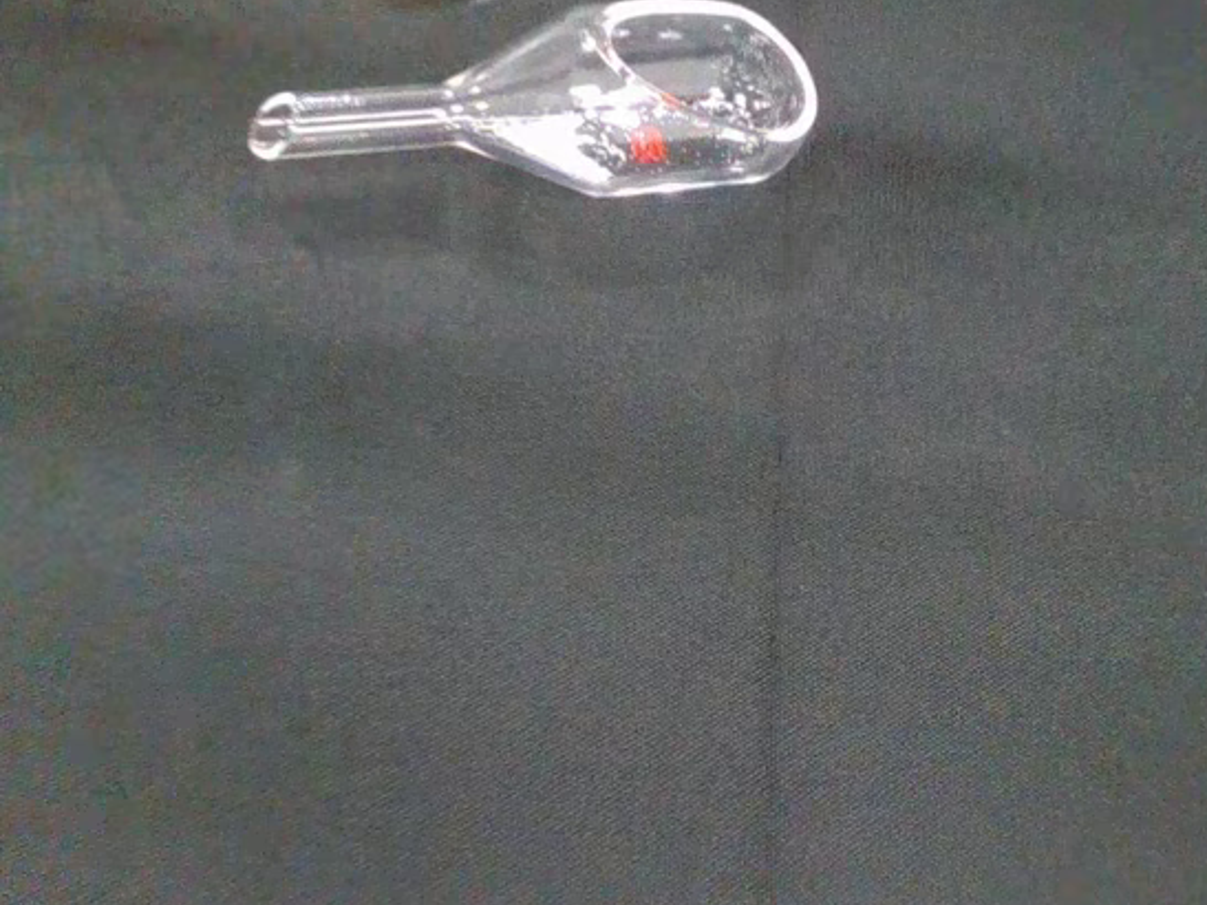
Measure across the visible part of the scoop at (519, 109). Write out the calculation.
Real size ≈ 11.0 cm
Edge pixels: (247, 137), (813, 80)
Size in the image = √((813 - 247)² + (137 - 80)²) = 569 px
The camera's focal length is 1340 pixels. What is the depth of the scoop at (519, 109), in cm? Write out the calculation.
Depth = focal length × real size / size in the image = 1340 × 11.0 / 569 = 25.9 cm
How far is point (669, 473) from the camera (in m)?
0.247
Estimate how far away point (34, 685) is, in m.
0.210
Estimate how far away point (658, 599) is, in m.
0.236
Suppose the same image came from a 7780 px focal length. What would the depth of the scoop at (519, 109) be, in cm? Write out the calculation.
Depth = focal length × real size / size in the image = 7780 × 11.0 / 569 = 150.4 cm
